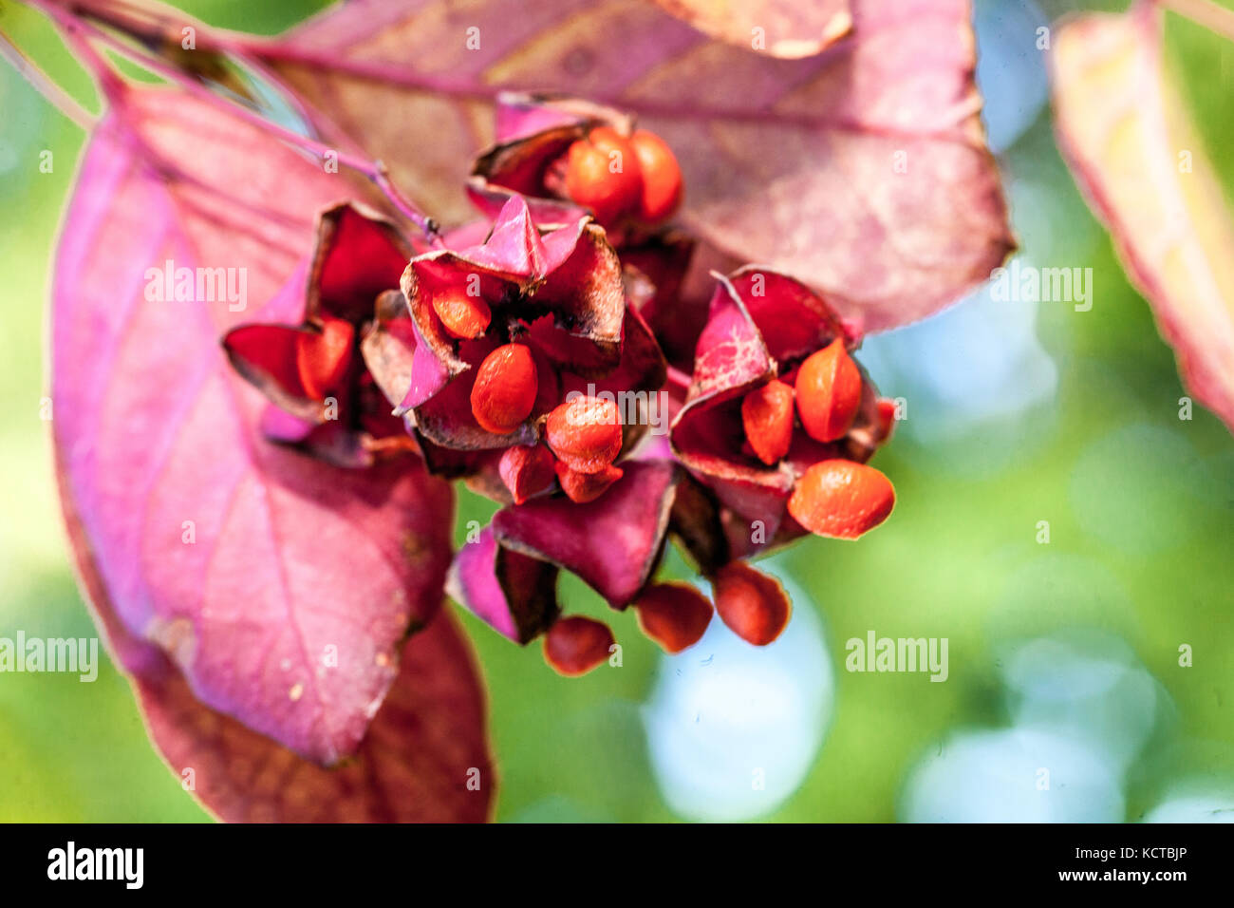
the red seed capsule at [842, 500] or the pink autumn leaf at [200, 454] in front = the red seed capsule
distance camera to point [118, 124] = 5.8 in
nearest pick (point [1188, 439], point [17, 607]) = point [17, 607]
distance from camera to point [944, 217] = 5.4 in
